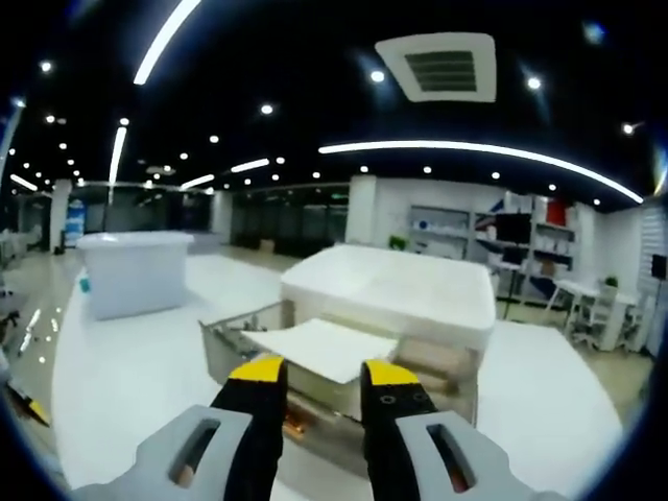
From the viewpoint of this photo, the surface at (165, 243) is 0.52 m away.
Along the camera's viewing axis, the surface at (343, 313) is 0.21 m out.
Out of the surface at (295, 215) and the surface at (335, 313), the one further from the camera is the surface at (295, 215).
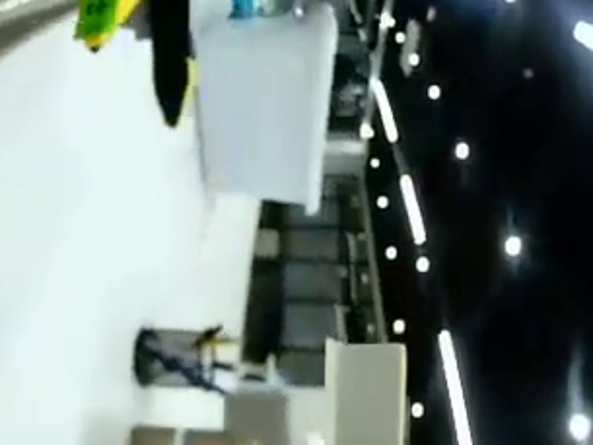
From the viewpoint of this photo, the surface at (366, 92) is 6.88 m away.
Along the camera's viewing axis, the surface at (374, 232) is 6.42 m out.
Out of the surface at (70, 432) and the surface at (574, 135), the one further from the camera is the surface at (574, 135).
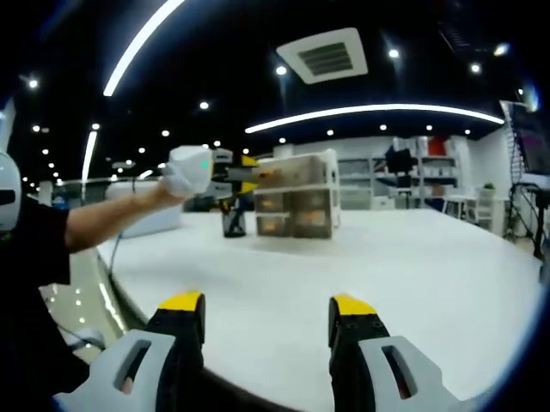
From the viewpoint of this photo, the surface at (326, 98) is 2.96 m away.
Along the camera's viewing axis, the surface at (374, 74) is 1.94 m out.
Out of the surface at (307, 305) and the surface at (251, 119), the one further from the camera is the surface at (251, 119).
